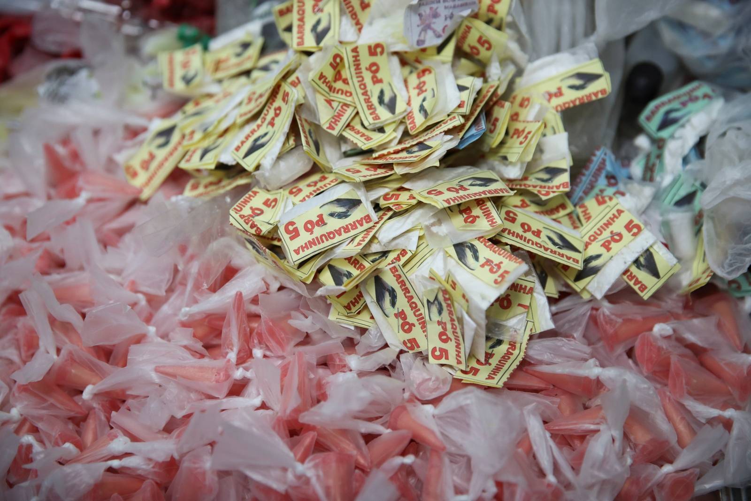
Q1. Give me the width of the black round object seen at (644, 83), please.
A1. 23 millimeters

Q2. What's the overall length of the yellow label seen at (465, 190)?
A2. 36 millimeters

Q3. how far away is the black round object seen at (644, 83) from the yellow label seen at (465, 190)
A3. 133 millimeters

